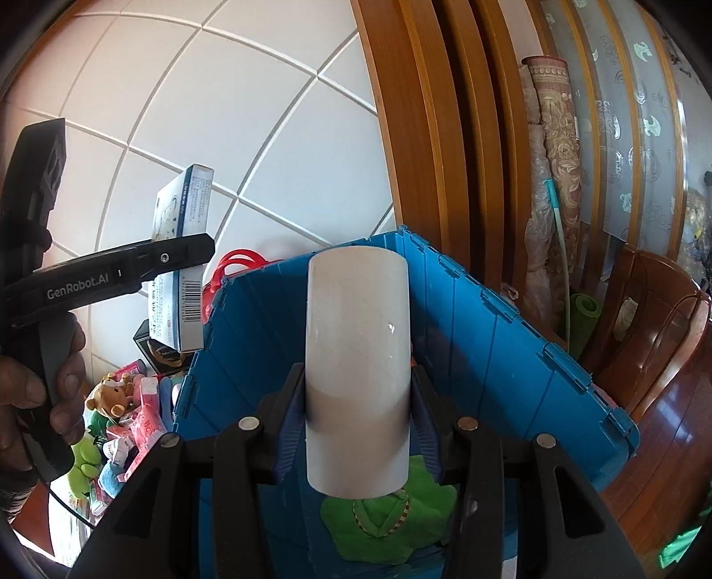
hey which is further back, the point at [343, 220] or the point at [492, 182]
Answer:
The point at [343, 220].
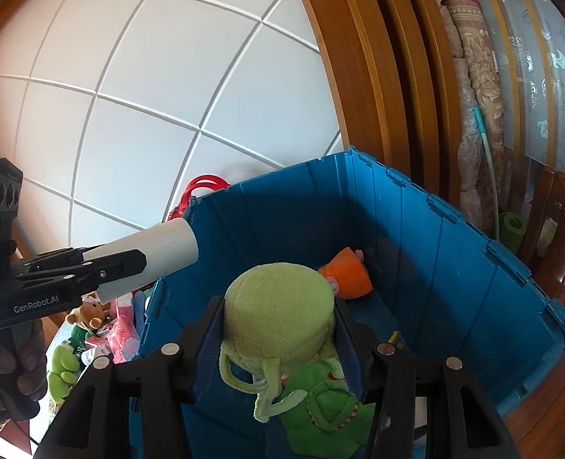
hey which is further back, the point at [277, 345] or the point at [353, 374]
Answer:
The point at [277, 345].
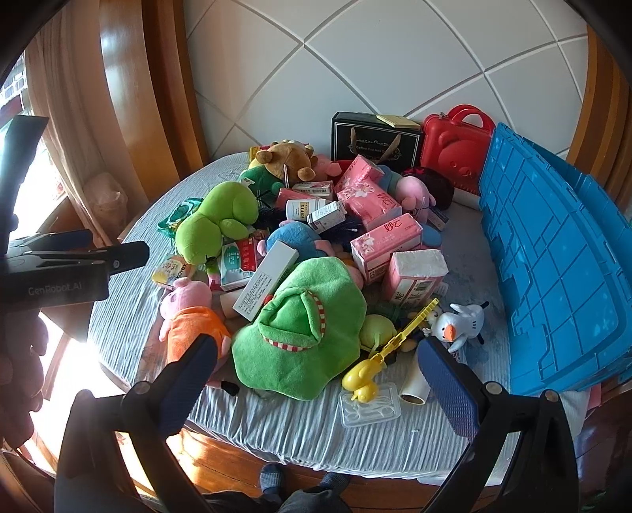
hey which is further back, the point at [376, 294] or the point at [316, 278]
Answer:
The point at [376, 294].
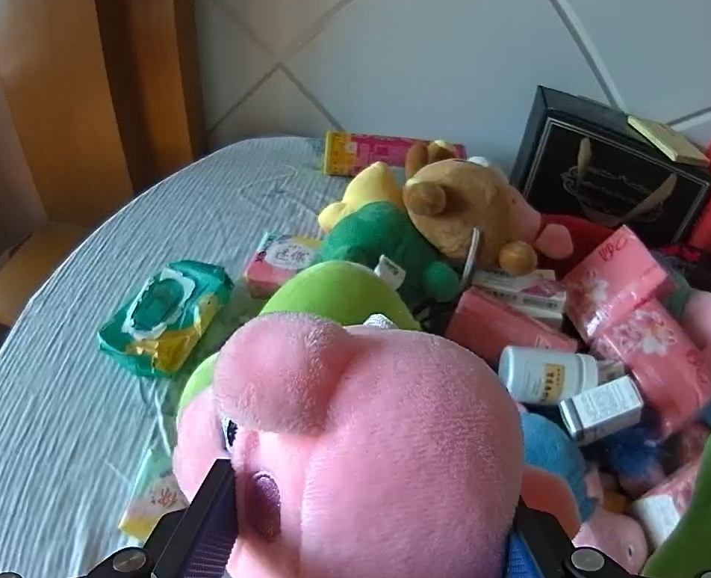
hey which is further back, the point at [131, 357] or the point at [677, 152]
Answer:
The point at [677, 152].
